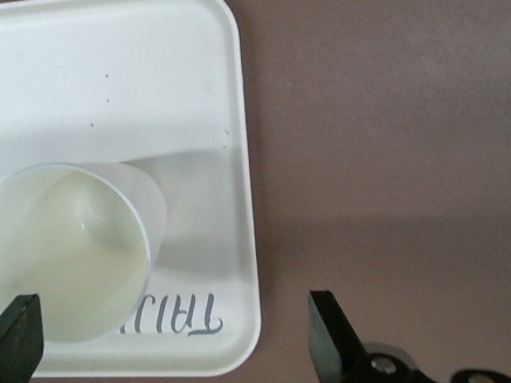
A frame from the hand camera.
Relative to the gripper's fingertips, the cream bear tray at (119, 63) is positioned 37mm to the left, 89mm up and 109mm forward.
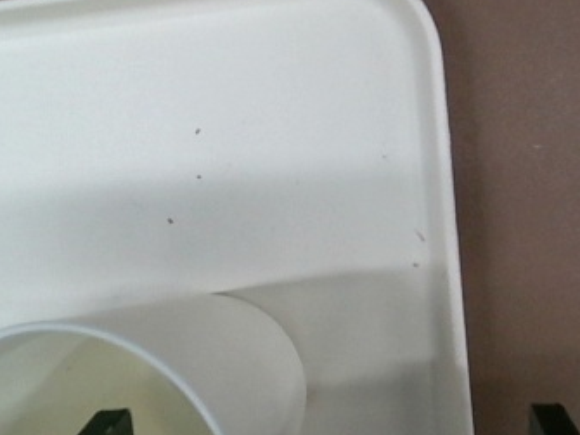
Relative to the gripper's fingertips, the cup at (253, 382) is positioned 17mm to the left, 13mm up and 9mm back.
